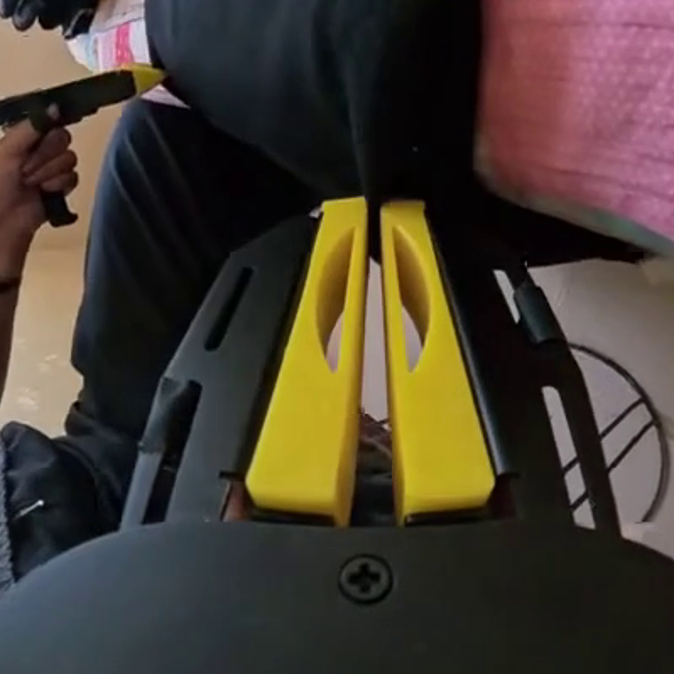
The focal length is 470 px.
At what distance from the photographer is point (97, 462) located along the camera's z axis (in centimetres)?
28.3

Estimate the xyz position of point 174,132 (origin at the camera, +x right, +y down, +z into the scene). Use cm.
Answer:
(-13.8, -16.2, 35.5)

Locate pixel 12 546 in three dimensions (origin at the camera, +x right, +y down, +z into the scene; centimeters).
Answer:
(-15.0, 10.7, 19.0)

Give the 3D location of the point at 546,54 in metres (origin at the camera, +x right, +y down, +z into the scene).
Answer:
(0.050, -0.064, 0.091)

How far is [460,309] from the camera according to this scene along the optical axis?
87mm

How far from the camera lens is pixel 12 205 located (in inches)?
11.95

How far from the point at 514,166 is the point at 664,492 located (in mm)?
686

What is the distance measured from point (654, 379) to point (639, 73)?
25.58 inches

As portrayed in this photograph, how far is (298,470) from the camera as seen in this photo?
69mm

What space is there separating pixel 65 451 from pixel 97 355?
0.337 ft

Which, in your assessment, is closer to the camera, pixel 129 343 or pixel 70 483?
pixel 70 483

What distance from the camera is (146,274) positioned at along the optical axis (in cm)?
35.1

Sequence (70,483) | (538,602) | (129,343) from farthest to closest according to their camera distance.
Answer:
(129,343)
(70,483)
(538,602)

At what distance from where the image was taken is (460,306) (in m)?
0.088

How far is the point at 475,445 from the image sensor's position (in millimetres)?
70

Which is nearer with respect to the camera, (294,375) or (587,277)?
(294,375)

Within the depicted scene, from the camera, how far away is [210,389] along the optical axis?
0.256ft

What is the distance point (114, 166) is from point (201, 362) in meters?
0.367

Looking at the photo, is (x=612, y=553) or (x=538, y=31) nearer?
(x=612, y=553)

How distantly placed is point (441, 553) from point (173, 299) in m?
0.329

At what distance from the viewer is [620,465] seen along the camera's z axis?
2.097 ft

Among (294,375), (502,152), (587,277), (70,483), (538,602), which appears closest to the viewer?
(538,602)

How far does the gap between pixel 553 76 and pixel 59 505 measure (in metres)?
0.278
